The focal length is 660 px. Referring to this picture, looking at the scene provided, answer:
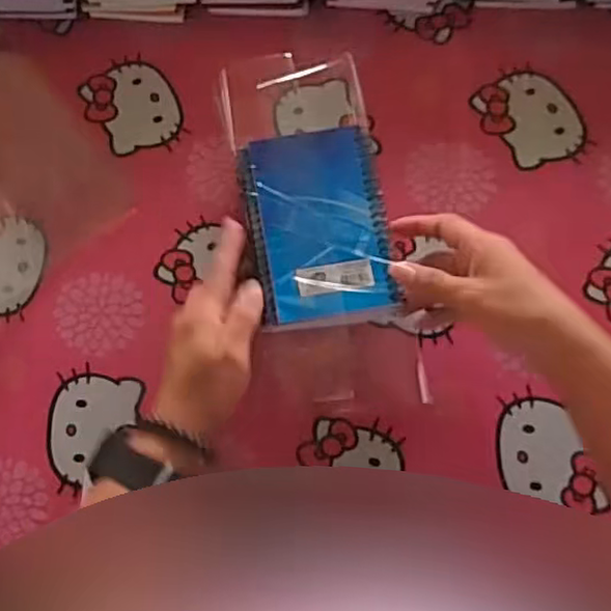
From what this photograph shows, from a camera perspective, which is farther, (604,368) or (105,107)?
(105,107)

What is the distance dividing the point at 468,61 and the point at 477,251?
0.682 ft

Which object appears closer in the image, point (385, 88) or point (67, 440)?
point (67, 440)

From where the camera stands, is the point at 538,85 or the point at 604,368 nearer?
the point at 604,368

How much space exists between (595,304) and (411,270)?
167 millimetres

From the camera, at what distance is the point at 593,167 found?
54.6 centimetres

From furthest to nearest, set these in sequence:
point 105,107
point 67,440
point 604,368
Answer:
1. point 105,107
2. point 67,440
3. point 604,368

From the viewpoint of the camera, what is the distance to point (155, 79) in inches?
20.81

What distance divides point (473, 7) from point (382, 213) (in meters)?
0.224

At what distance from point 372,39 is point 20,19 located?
11.82 inches

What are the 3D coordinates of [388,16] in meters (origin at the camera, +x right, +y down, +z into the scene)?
(0.067, -0.243, 0.554)

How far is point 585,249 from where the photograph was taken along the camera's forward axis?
0.530 metres

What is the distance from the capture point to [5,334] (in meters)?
0.477

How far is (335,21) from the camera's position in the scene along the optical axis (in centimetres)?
54.8

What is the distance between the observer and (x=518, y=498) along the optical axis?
0.491m

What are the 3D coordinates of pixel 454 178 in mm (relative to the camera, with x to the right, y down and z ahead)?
(113, -100, 533)

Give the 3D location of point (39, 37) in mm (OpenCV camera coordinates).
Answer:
(-227, -229, 526)

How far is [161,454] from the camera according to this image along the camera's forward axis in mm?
390

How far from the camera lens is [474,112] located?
54.5 cm

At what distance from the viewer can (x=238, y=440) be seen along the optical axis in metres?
0.474

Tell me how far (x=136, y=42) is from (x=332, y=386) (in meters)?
0.326

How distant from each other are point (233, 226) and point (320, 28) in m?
0.207

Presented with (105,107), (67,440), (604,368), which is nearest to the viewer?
(604,368)
